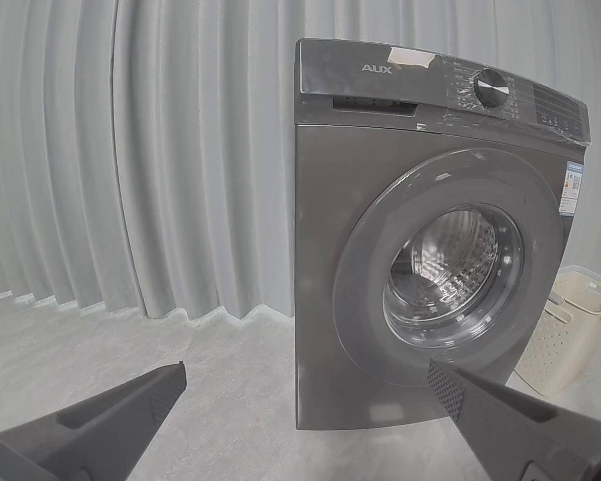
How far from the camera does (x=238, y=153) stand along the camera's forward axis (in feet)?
2.77

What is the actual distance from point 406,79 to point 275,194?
622 millimetres

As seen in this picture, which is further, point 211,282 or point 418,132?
point 211,282

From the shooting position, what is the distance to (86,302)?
0.98 meters

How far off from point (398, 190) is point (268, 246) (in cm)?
66.4

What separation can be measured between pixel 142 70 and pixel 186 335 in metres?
0.99

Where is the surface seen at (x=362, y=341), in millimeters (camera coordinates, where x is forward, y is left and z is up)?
(463, -118, -192)

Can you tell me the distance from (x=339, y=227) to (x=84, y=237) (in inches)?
43.97

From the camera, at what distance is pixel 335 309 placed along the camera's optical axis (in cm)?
41.3

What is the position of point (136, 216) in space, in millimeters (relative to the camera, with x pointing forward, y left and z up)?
(849, 604, 85)

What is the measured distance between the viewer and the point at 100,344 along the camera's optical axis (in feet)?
2.69

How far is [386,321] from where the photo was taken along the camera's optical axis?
0.46 meters

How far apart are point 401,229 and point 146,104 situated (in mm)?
909

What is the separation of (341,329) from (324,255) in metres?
0.14

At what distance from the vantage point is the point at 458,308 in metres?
0.54

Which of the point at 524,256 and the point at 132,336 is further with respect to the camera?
the point at 132,336

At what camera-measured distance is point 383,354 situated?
480 millimetres

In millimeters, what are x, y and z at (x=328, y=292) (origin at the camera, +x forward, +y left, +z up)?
(424, -47, -87)

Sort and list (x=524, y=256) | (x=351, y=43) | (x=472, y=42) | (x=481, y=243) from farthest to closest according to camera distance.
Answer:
(x=472, y=42) > (x=481, y=243) > (x=524, y=256) > (x=351, y=43)

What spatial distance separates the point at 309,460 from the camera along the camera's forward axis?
51.1 cm

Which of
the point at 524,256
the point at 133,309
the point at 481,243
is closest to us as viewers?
the point at 524,256

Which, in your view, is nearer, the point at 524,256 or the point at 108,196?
the point at 524,256

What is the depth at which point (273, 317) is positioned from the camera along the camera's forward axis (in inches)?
41.71
